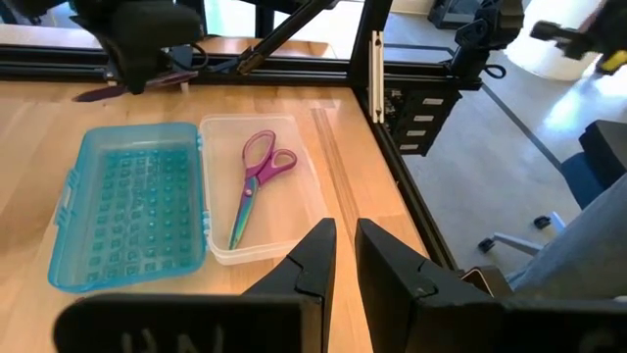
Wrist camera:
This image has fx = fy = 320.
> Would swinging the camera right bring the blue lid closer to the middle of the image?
no
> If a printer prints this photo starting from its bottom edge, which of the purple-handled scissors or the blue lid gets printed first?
the blue lid
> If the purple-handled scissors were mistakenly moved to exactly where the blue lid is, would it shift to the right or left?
left
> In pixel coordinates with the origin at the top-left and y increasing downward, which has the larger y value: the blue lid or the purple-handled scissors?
the blue lid
